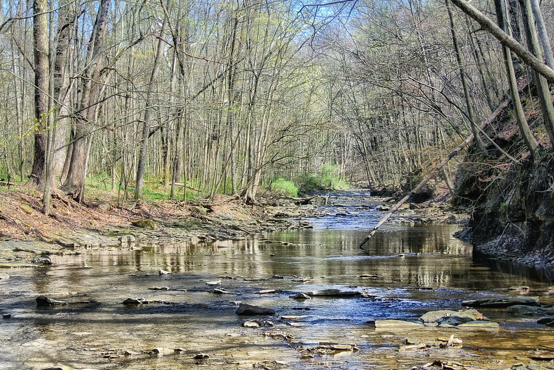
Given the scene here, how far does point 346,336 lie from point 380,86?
11648 millimetres

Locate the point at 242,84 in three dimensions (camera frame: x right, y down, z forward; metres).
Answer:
(-1.72, -5.02, 30.80)

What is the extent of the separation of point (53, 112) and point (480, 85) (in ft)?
47.4

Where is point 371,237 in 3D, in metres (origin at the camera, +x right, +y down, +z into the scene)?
(3.28, 1.80, 21.03)

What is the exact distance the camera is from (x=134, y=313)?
8.69 m

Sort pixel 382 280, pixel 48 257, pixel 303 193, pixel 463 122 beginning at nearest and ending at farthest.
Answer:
pixel 382 280, pixel 48 257, pixel 463 122, pixel 303 193

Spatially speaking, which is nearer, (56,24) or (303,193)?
(56,24)

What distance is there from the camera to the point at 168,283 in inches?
456

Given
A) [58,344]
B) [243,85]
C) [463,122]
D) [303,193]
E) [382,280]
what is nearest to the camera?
[58,344]

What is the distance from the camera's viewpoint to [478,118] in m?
20.3

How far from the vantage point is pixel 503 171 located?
1639cm

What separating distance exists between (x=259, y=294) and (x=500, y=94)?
13127mm

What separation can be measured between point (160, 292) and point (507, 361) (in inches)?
249

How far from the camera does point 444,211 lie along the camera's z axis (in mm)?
31063

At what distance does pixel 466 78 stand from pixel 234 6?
13.0 meters

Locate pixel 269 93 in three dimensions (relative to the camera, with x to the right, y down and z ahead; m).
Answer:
(-0.37, -4.44, 29.79)

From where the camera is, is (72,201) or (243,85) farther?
(243,85)

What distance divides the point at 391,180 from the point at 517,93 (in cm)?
3432

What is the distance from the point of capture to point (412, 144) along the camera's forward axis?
3692cm

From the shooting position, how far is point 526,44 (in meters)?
13.0

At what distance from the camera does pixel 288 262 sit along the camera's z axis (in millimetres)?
14906

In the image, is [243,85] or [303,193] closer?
[243,85]

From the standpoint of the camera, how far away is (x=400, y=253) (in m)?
16.5
